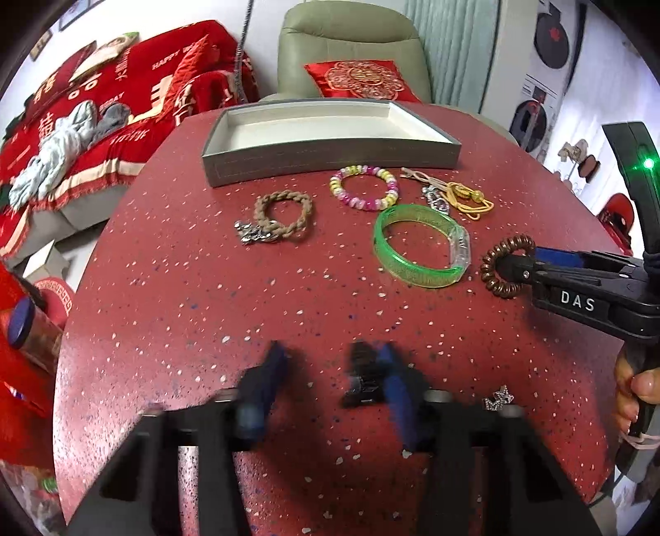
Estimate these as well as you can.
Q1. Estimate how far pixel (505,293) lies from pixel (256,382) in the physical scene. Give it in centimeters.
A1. 17.0 cm.

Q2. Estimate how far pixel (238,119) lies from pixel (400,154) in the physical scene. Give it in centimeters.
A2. 27.5 cm.

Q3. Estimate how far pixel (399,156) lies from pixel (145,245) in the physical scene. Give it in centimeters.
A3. 26.7 cm.

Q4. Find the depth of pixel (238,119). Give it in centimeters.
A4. 33.4 cm.

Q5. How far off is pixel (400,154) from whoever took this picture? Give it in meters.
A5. 0.244 m.

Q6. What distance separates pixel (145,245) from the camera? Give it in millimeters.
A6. 177 mm.

